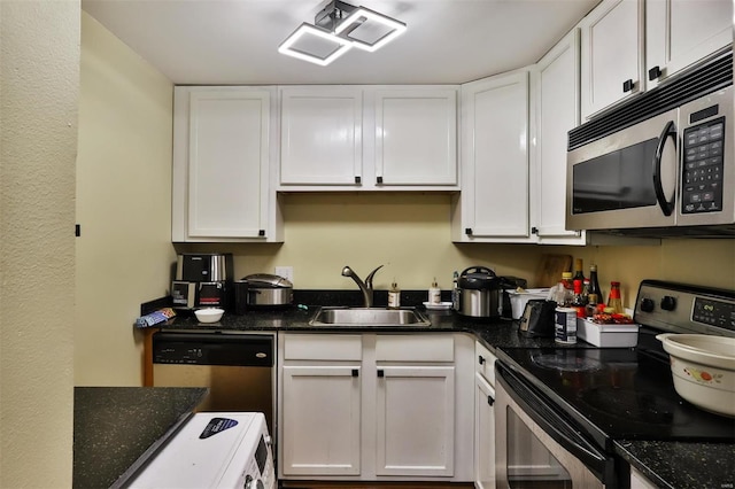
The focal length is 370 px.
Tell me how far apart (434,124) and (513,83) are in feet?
1.59

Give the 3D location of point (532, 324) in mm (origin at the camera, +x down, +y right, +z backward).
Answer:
(371, 766, -1715)

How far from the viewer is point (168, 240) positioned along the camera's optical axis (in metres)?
2.28

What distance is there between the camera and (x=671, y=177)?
1.01 meters

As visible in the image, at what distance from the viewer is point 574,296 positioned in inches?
72.6

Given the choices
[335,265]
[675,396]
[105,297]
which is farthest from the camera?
[335,265]

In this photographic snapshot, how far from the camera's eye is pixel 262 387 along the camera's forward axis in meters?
1.92

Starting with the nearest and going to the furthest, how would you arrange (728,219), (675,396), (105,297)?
(728,219), (675,396), (105,297)

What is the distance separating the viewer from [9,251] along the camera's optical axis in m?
0.40

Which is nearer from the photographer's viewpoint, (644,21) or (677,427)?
(677,427)

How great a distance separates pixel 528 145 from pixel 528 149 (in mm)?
25

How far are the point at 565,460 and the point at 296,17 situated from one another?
187cm

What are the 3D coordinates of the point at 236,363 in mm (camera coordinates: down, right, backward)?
(620, -686, -1924)

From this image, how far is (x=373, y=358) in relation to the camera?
1.97 meters

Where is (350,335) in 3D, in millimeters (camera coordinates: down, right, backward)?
(485, -88, -1957)

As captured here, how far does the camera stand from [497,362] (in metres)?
1.50

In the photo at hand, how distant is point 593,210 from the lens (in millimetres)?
1370

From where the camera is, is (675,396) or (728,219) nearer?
(728,219)

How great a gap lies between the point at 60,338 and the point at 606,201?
4.93 feet

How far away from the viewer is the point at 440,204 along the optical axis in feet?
8.39

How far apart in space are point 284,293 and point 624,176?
1833 millimetres

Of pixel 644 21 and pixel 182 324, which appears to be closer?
pixel 644 21

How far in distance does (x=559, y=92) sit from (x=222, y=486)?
78.8 inches
